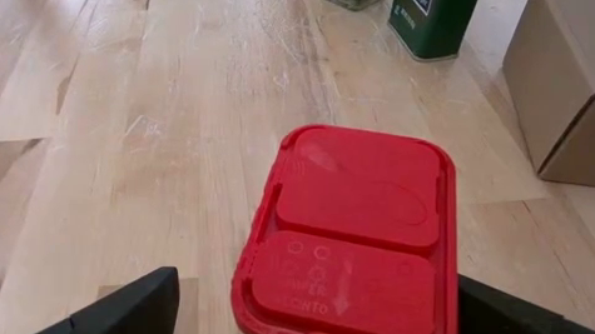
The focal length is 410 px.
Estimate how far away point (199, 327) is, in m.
0.17
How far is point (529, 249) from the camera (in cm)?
18.4
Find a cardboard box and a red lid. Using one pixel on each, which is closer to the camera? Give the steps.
Cardboard box: at (586, 59), depth: about 18.3 cm
Red lid: at (345, 283), depth: about 8.0 cm
Depths: 8.0 < 18.3
Answer: red lid
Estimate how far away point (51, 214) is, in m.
0.20
